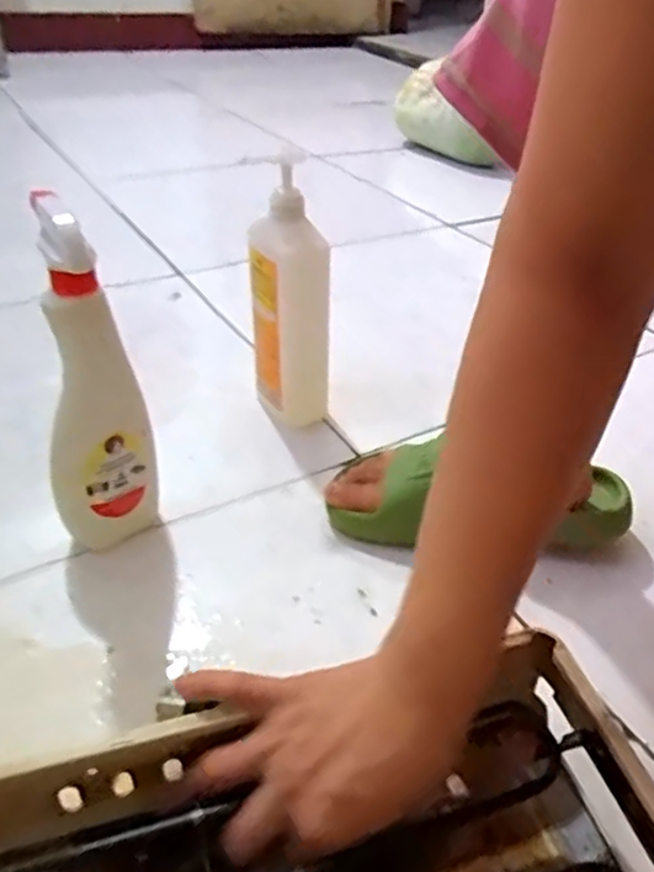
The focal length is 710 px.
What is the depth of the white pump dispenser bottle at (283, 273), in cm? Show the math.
Endpoints: (290, 152), (290, 427)
Physical size ~ 26.2 cm
Size in pixels = 427 - 152 = 275 px
Distance = focal length * physical size / size in pixels = 710 * 26.2 / 275 = 67.6 cm
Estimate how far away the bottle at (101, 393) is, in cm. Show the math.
Endpoints: (53, 192), (83, 548)
Physical size ~ 25.8 cm
Size in pixels = sqrt((83 - 53)**2 + (548 - 192)**2) = 357 px
Distance = focal length * physical size / size in pixels = 710 * 25.8 / 357 = 51.3 cm
